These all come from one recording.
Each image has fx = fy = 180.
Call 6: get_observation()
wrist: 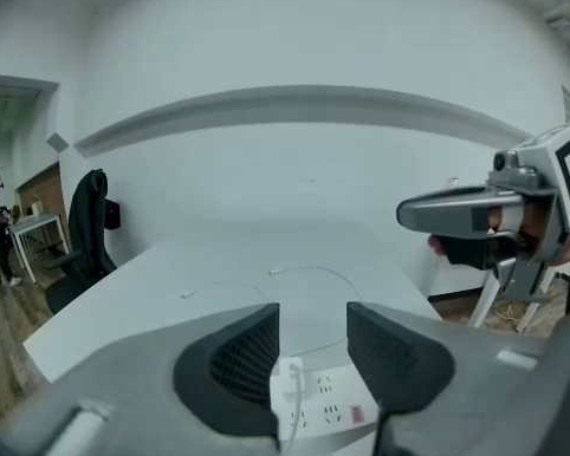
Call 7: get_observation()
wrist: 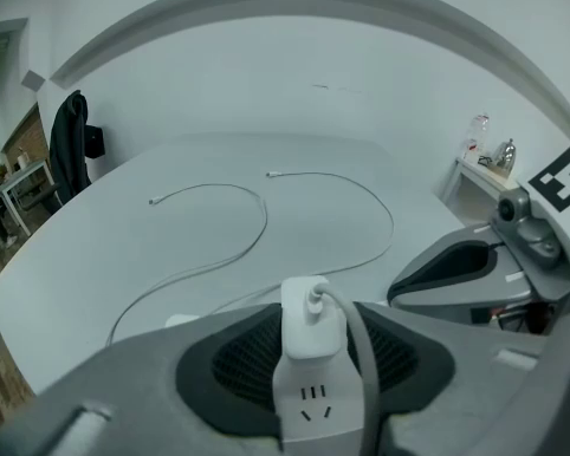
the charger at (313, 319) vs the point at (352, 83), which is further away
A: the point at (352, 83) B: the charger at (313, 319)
A
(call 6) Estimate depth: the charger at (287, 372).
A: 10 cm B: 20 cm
B
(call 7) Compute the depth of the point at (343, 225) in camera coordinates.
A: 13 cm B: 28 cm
B
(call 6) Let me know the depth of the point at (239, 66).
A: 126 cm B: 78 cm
B
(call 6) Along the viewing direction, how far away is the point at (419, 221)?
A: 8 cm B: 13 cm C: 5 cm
B
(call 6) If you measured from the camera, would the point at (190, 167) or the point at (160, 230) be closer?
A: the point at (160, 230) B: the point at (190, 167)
B
